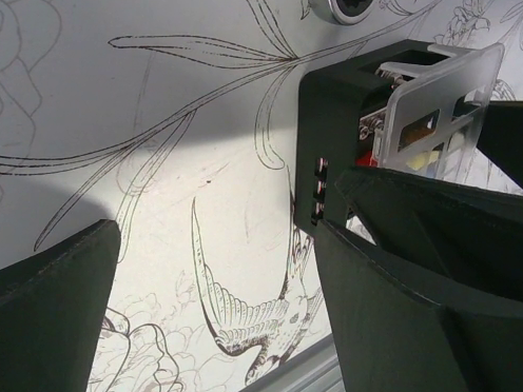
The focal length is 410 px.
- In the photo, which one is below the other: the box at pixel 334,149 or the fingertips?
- The fingertips.
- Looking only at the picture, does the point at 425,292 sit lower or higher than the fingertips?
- Lower.
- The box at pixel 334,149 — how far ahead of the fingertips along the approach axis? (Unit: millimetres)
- 41 millimetres.
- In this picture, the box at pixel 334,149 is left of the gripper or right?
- Right.
